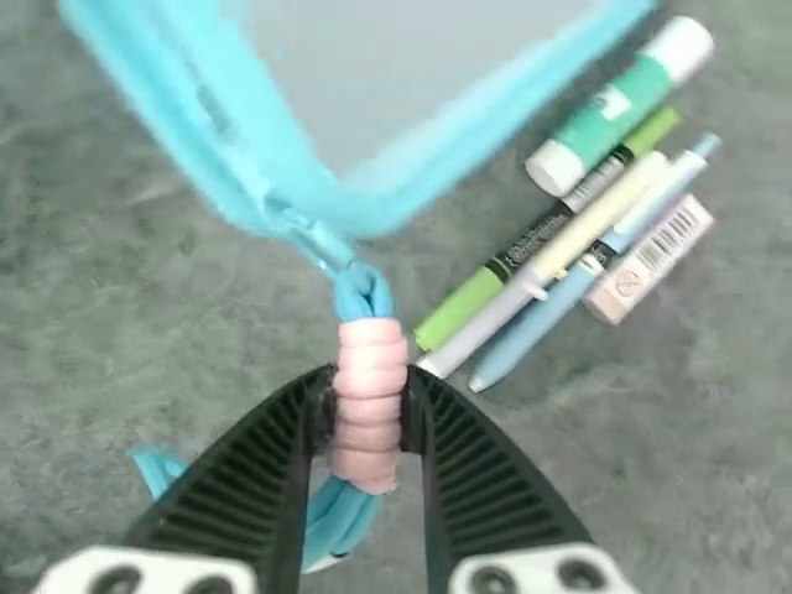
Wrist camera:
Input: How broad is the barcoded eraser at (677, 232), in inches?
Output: 0.7 in.
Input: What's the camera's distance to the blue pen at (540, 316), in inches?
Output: 9.1 in.
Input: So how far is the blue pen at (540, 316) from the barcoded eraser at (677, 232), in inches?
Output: 2.6 in.
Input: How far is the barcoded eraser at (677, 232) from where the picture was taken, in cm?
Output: 22.9 cm.
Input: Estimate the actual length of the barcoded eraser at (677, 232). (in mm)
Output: 61 mm.
